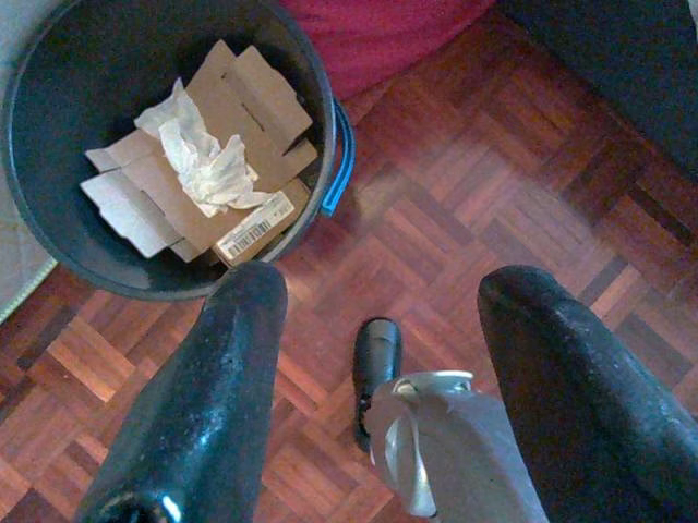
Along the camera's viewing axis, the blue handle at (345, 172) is 40 centimetres out.
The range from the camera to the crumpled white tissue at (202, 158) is 50 centimetres.
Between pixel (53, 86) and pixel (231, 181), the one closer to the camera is pixel (53, 86).
